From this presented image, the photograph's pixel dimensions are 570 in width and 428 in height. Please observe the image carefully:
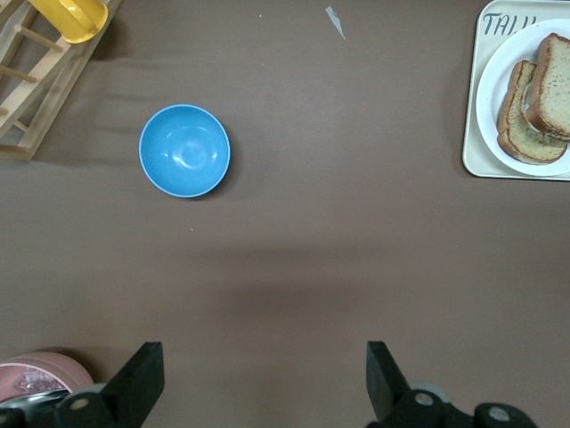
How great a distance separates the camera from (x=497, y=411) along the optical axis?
0.094 meters

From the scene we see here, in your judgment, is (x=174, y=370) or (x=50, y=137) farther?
(x=174, y=370)

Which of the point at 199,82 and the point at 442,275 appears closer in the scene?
the point at 199,82

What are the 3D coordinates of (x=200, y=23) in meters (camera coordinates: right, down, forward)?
(-0.135, -0.302, 0.532)

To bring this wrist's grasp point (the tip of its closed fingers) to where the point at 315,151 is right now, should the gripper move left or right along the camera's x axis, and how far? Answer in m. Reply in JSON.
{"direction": "right", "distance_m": 0.055}

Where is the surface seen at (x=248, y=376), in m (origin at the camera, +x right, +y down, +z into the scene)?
(-0.068, 0.279, 0.605)

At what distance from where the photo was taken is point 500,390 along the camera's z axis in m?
0.602

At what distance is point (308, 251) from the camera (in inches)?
22.65

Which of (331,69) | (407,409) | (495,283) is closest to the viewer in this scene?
(407,409)

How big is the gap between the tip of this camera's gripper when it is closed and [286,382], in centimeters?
49.6

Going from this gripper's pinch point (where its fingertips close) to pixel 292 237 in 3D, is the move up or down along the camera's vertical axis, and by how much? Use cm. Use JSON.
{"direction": "up", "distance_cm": 3.0}

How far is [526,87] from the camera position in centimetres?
51.3

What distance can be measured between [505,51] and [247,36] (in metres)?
0.402

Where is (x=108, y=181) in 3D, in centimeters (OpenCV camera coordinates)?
(-29.5, -6.0, 56.4)

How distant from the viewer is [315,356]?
23.56 inches

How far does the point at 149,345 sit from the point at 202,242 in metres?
0.437

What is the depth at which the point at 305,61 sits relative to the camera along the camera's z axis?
538mm

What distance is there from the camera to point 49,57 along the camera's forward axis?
506mm

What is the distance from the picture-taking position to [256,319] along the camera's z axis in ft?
1.940

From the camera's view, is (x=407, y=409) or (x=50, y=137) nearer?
(x=407, y=409)

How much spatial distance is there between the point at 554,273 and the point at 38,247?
0.870 metres

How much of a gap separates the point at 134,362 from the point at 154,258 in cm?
48.0

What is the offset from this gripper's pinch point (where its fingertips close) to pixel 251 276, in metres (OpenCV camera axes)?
(-0.051, 0.037, 0.418)

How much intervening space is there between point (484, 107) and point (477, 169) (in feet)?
0.321

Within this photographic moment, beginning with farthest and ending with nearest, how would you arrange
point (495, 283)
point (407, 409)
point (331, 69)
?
point (495, 283)
point (331, 69)
point (407, 409)

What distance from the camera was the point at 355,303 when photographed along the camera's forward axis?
1.923 feet

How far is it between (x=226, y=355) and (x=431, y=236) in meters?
0.404
